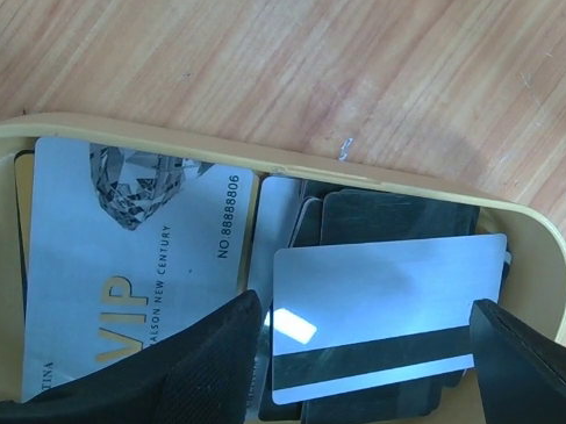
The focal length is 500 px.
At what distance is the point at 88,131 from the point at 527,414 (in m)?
0.109

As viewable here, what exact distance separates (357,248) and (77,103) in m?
0.089

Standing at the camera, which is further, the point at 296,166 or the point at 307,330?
the point at 307,330

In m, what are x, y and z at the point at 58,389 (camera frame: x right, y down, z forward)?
(-0.034, 0.028, 0.083)

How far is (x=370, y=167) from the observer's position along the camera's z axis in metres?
0.165

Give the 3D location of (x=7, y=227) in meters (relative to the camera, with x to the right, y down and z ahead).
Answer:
(-0.073, 0.004, 0.149)

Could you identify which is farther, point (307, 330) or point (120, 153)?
point (307, 330)

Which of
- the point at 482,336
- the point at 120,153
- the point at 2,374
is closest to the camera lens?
the point at 482,336

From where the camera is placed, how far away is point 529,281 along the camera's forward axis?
0.169 metres

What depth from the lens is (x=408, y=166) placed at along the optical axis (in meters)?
0.177

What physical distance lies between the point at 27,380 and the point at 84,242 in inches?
1.71

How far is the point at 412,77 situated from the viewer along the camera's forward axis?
0.553 ft

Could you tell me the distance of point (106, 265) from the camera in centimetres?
14.6

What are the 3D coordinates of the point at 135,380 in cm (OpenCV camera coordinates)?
(-2.3, 2.7, 8.5)

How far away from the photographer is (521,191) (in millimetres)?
191

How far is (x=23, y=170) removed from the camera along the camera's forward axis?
13.9cm

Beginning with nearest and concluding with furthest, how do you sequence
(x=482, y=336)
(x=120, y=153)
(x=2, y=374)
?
(x=482, y=336) → (x=120, y=153) → (x=2, y=374)

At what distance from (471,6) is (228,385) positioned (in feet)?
0.471

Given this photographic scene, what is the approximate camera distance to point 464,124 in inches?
7.00

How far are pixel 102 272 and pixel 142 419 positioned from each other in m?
0.079

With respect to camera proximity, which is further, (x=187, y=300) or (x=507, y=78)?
(x=507, y=78)

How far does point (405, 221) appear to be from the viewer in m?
0.159

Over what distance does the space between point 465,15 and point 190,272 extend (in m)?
0.124
